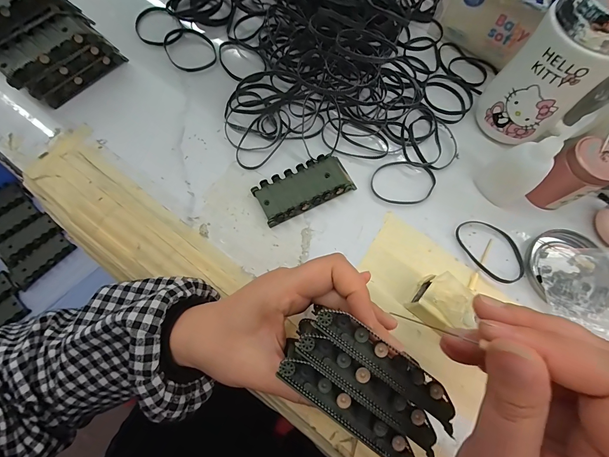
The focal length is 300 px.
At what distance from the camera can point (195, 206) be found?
0.30 metres

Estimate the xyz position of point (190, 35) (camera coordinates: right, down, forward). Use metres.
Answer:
(-0.140, -0.237, 0.370)

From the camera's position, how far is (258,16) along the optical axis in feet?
1.24

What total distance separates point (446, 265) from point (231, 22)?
1.259 feet

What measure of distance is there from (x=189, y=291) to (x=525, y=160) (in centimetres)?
30.0

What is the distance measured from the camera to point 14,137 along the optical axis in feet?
1.02

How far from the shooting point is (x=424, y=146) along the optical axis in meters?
0.34

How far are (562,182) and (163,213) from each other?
0.38m

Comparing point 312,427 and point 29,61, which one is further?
point 29,61

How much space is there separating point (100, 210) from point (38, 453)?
194 millimetres

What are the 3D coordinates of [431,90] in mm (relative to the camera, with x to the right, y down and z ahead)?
(151, -165, 359)

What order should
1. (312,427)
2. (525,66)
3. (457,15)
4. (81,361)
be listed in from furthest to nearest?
(457,15) → (525,66) → (312,427) → (81,361)

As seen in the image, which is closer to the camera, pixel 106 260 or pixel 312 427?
pixel 312 427

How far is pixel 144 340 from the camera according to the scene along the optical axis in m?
0.19

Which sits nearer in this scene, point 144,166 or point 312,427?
point 312,427

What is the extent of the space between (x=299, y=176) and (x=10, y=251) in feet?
1.69

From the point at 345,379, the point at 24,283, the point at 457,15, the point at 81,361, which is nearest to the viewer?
the point at 345,379

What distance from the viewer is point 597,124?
291 mm

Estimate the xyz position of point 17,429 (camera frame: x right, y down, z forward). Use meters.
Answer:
(-0.214, 0.150, 0.225)

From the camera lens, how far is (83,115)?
12.87 inches

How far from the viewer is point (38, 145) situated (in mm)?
309

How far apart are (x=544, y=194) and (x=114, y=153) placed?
1.438 ft

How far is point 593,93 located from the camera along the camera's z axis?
0.32 metres
